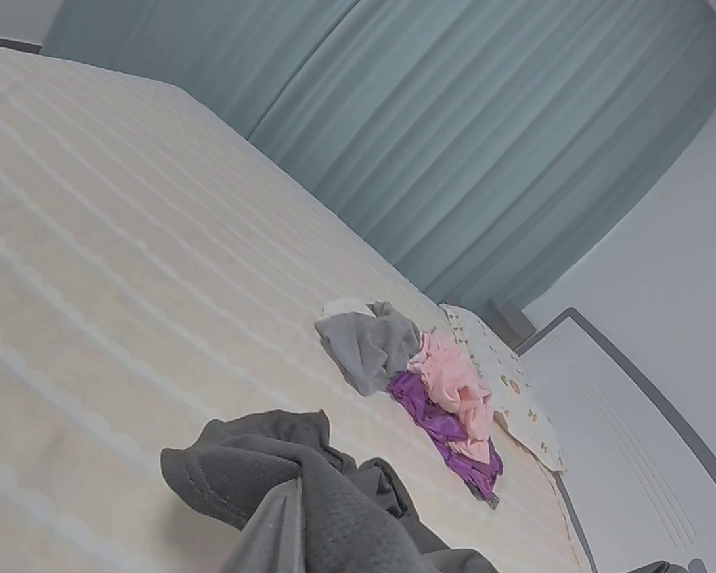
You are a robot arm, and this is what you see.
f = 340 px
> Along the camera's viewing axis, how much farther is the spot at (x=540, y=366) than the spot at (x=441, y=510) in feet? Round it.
3 feet.
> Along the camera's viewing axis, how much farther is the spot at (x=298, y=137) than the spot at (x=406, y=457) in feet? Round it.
4 feet.
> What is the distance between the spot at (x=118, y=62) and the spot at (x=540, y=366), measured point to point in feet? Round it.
9 feet.
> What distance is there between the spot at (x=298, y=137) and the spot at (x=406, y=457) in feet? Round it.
5 feet.
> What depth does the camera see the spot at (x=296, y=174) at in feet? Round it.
5 feet.
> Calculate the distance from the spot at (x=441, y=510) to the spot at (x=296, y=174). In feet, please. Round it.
5 feet.
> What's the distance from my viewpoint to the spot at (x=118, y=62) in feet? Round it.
5 feet.
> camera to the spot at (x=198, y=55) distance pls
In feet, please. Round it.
5 feet.
